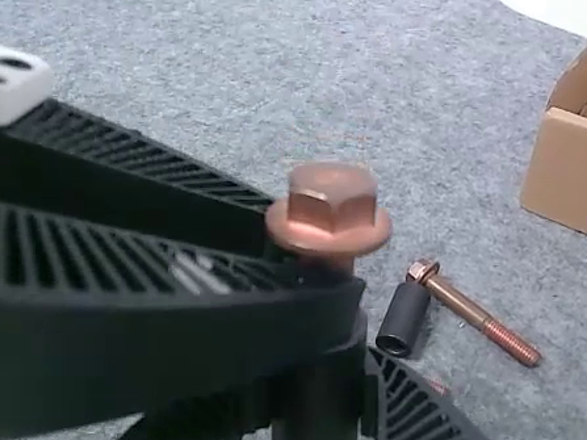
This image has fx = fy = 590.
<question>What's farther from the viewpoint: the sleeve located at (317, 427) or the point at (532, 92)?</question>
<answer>point at (532, 92)</answer>
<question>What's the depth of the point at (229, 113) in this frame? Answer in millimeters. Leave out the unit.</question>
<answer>424</answer>
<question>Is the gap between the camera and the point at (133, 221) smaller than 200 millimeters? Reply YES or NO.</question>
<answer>YES</answer>
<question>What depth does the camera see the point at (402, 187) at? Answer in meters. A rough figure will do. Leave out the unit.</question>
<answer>0.36</answer>
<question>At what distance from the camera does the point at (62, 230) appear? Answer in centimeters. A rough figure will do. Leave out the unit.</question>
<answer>9</answer>
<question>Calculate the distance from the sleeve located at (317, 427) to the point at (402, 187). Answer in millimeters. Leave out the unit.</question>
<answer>258</answer>
